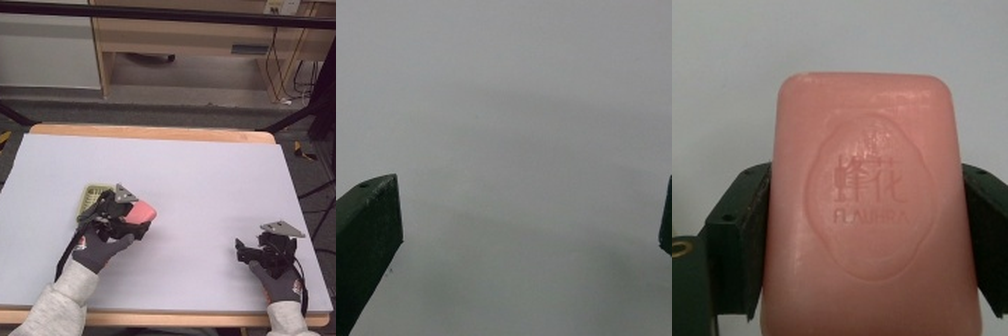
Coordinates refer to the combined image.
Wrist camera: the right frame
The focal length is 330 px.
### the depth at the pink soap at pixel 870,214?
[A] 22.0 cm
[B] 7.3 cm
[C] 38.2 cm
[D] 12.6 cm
B

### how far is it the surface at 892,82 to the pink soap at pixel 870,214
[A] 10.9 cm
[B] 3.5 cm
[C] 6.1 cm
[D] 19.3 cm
B

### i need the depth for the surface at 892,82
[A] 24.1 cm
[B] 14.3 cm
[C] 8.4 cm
C

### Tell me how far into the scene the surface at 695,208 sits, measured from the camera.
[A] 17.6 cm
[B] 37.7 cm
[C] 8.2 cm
A

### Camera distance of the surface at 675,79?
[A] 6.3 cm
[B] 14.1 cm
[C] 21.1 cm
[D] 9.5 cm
C

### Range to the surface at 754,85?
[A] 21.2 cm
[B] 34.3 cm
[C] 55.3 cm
A

